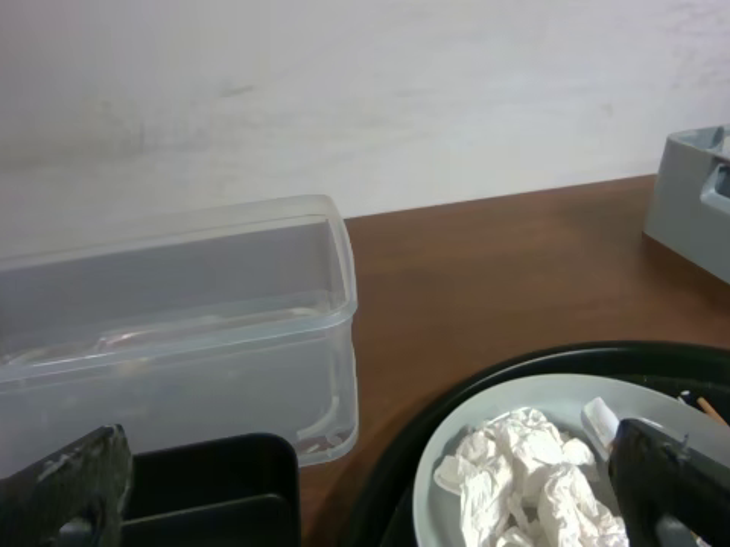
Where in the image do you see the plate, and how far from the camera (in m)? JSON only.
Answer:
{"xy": [437, 455], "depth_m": 0.279}

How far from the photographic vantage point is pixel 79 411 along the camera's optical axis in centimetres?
27.8

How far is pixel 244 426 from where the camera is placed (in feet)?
1.028

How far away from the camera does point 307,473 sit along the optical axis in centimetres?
30.1

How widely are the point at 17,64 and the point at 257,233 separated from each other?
31.7 centimetres

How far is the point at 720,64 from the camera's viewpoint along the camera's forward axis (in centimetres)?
60.8

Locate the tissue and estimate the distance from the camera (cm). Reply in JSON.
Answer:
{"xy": [534, 479], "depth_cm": 25.1}

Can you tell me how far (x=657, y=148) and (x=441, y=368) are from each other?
1.623ft

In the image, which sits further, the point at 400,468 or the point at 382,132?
the point at 382,132

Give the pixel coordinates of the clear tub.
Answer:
(161, 350)

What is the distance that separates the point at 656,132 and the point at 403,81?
349 millimetres

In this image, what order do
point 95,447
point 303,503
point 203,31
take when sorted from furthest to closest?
point 203,31 > point 303,503 > point 95,447

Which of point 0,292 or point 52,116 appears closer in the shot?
point 0,292

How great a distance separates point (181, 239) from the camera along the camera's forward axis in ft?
1.387

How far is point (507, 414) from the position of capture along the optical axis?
30.3 cm

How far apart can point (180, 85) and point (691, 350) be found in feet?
1.732

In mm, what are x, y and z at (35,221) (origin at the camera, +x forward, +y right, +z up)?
(571, -379, 60)

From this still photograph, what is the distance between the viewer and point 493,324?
41.3 cm

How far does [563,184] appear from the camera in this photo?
2.142 feet

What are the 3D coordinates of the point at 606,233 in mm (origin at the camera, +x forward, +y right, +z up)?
(531, 263, 44)
